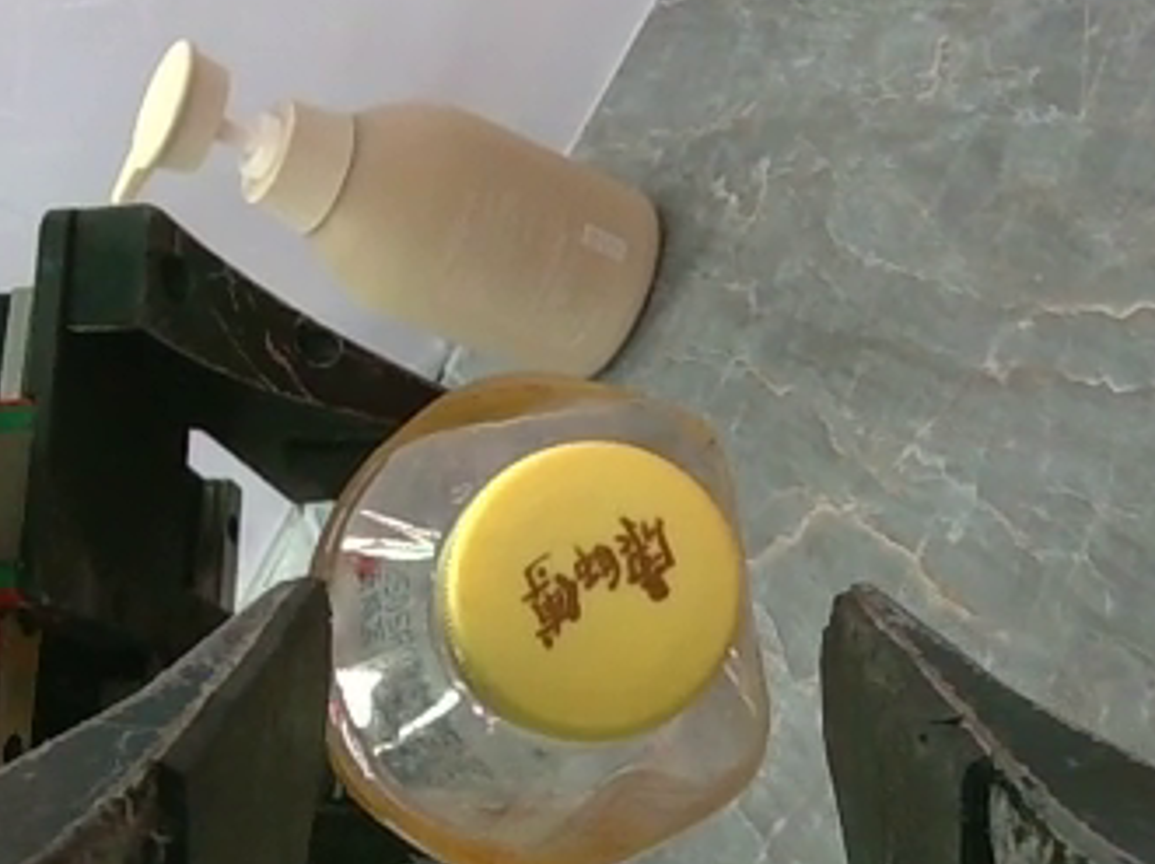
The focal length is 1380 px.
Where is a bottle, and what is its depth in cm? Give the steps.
Location: (463, 229)
Opposite edges: (148, 97), (642, 302)
Span in the image = √((642 - 148)² + (302 - 97)²) = 535 px
Physical span ≈ 20.5 cm
Distance = focal length × physical span / span in the image = 1380 × 20.5 / 535 = 52.9 cm
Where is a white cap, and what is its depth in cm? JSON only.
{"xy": [299, 148], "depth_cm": 49.2}
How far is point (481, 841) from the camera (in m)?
0.170
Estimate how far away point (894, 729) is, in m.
0.116
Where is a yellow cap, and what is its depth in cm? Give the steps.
Location: (593, 571)
Opposite edges: (442, 591), (743, 591)
Span in the image = 743 - 442 = 301 px
Physical span ≈ 3.0 cm
Distance = focal length × physical span / span in the image = 1380 × 3.0 / 301 = 13.8 cm
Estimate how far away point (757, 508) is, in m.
0.482
